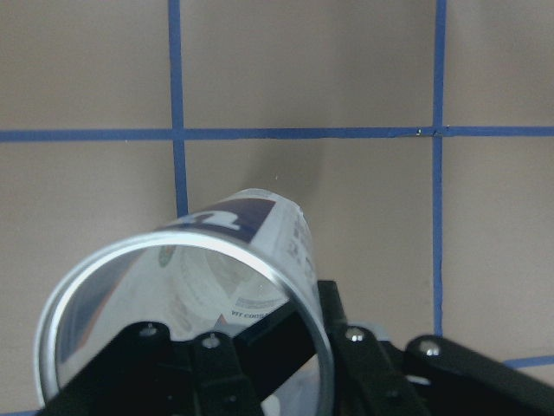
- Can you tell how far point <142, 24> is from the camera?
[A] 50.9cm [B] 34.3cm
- B
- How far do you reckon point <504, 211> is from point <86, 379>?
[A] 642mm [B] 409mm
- B
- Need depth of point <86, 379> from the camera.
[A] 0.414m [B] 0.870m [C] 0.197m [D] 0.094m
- D
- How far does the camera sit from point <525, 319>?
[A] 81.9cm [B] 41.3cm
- B
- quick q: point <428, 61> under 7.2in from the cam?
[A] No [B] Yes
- A
